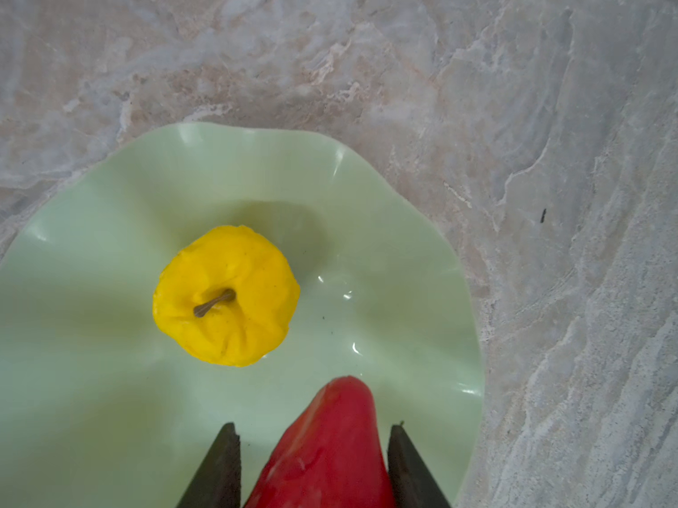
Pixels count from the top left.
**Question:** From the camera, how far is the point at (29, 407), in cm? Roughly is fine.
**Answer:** approximately 13 centimetres

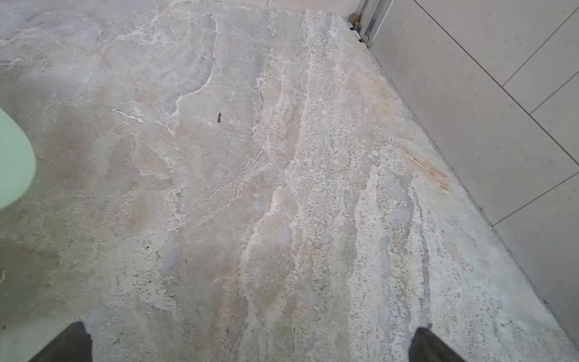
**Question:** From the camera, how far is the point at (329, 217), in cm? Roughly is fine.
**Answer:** approximately 22 centimetres

